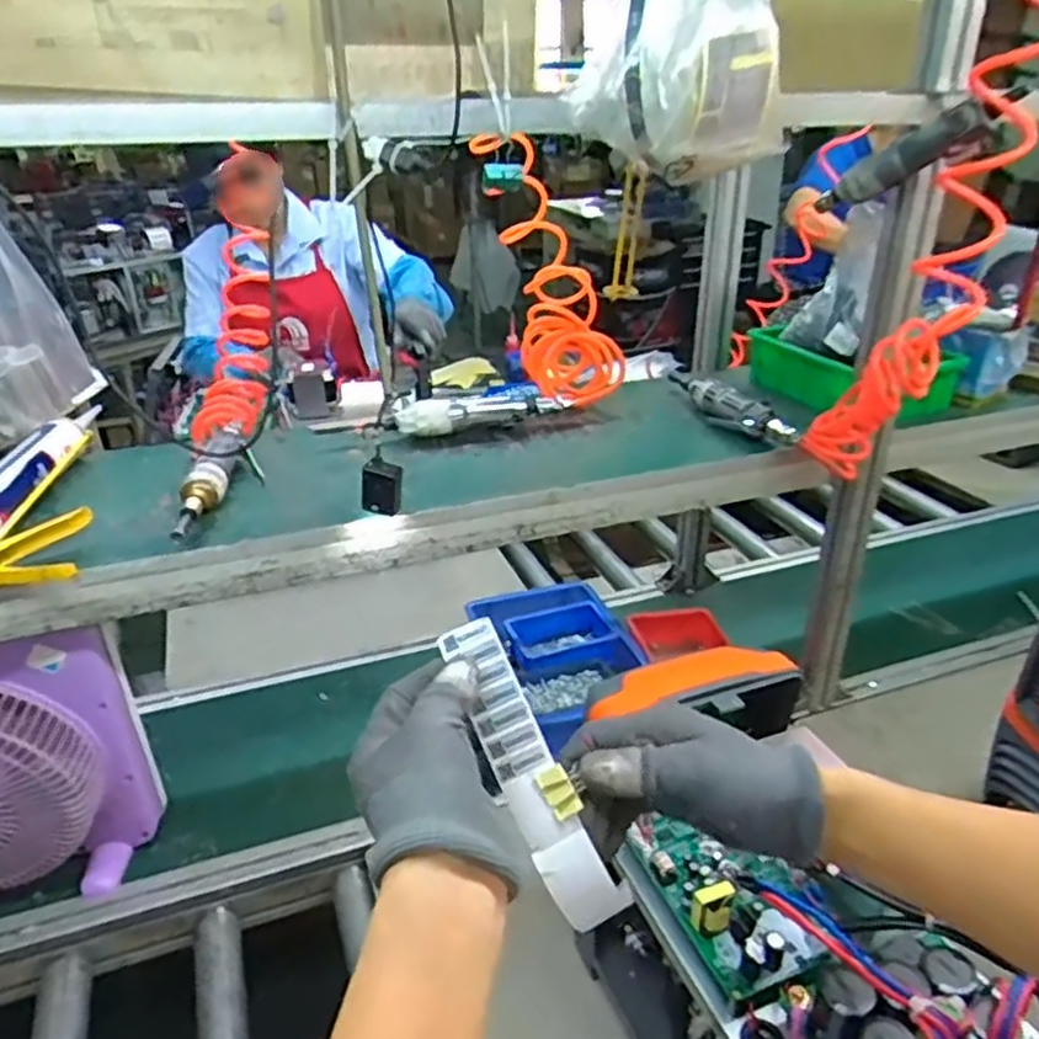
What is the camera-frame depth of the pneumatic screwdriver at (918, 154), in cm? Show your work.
Opposite edges: (815, 205), (991, 115)
Real size across the line of sight ≈ 19.3 cm
Size in the image = √((991 - 815)² + (205 - 115)²) = 198 px
Focal length ≈ 810 px
Distance from the camera = focal length × real size / size in the image = 810 × 19.3 / 198 = 79.0 cm
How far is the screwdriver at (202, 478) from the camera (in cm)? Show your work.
Opposite edges: (228, 428), (180, 541)
Real size across the line of sight ≈ 12.7 cm
Size in the image = √((228 - 180)² + (541 - 428)²) = 123 px
Distance from the camera = focal length × real size / size in the image = 810 × 12.7 / 123 = 83.6 cm
